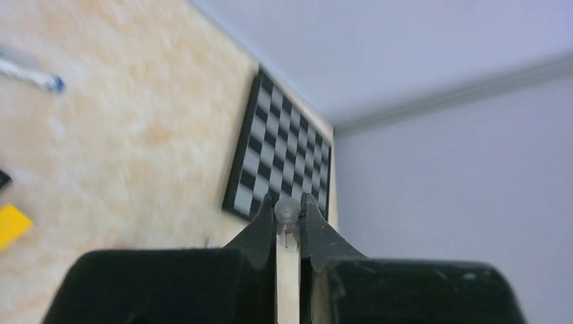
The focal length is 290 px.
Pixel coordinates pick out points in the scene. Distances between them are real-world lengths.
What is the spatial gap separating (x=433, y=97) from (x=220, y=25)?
1.892ft

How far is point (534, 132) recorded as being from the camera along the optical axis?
0.65m

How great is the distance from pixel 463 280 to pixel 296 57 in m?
0.65

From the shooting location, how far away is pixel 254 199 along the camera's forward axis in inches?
19.42

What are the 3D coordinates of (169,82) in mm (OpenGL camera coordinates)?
(-178, 116, -423)

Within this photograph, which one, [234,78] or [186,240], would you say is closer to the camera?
[186,240]

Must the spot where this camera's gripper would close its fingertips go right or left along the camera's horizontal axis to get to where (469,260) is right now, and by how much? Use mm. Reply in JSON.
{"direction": "right", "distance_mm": 21}

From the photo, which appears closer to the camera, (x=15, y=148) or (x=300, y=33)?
(x=15, y=148)

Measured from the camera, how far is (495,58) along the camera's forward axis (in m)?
0.66

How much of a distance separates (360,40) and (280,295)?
1.717 ft

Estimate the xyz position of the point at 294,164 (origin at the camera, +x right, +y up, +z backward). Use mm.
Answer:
(6, -5, -622)

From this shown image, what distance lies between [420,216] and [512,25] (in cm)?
45.2

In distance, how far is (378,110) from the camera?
0.85 meters

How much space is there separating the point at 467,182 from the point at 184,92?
65.9cm

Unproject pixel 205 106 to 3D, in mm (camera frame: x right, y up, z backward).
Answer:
(-139, 89, -473)

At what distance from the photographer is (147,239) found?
0.35m

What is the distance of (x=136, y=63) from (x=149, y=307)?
429 mm

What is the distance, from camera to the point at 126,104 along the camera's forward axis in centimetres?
36.2

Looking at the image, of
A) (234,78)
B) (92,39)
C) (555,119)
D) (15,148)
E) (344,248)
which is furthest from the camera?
(555,119)

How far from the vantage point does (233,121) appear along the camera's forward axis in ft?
1.72

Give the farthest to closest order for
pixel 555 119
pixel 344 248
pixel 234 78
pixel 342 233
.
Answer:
pixel 342 233, pixel 555 119, pixel 234 78, pixel 344 248

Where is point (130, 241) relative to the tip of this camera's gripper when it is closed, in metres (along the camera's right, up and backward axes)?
(-0.184, -0.072, -0.182)

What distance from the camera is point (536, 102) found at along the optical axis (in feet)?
2.19

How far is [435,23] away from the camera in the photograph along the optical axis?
557 mm

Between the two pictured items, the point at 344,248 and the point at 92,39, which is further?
the point at 92,39

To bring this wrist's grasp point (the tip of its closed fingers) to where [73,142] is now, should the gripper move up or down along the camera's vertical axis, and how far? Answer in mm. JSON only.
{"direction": "up", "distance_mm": 40}

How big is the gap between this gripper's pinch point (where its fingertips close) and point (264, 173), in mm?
385
